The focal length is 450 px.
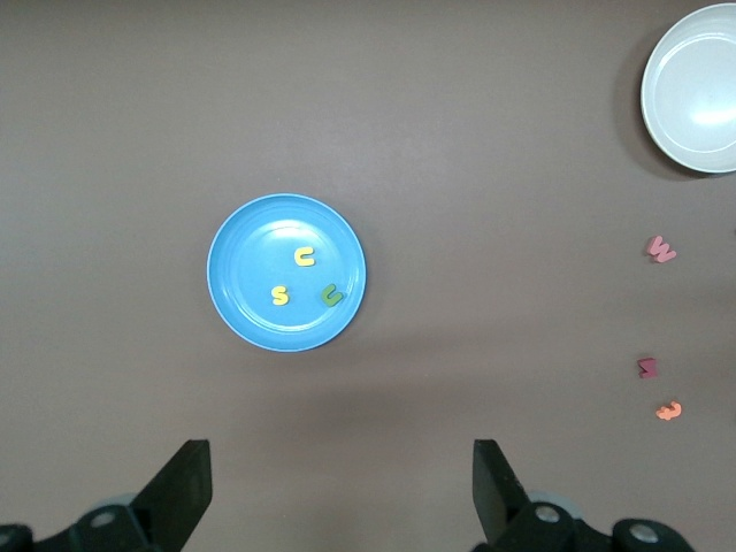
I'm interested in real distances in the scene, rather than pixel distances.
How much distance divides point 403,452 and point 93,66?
63.5 cm

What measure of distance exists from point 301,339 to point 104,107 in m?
0.384

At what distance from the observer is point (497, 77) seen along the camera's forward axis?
1.822ft

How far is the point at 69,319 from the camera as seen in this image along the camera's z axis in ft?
1.906

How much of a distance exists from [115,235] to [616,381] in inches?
27.09

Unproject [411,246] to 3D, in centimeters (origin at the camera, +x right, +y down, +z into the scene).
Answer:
(5.1, -4.4, 57.5)

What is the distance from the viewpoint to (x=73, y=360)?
1.923 feet

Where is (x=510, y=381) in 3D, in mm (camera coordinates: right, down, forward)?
(184, 134, 593)

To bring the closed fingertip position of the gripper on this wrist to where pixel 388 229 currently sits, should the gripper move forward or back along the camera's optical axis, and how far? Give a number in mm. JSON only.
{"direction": "forward", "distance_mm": 409}

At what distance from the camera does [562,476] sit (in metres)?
0.605

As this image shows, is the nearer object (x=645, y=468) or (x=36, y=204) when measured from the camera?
(x=36, y=204)

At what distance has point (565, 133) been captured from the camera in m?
0.563

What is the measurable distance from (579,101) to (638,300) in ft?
0.885

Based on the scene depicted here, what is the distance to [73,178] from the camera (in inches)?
22.19

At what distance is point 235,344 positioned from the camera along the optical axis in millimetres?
586

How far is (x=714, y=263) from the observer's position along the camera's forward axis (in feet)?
1.904

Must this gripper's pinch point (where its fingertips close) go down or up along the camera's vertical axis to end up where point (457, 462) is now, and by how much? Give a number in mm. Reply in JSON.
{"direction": "down", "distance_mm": 185}

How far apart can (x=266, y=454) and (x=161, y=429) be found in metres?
0.145

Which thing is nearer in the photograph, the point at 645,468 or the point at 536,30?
the point at 536,30

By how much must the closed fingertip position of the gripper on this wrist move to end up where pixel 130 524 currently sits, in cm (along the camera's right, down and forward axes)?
(-4.5, -0.6, -6.3)

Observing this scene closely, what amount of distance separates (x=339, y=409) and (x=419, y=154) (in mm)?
349

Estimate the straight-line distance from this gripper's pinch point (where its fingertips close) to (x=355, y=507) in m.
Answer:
0.509

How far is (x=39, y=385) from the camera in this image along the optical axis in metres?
0.589

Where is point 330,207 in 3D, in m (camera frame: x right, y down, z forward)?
(-0.050, -0.090, 0.545)
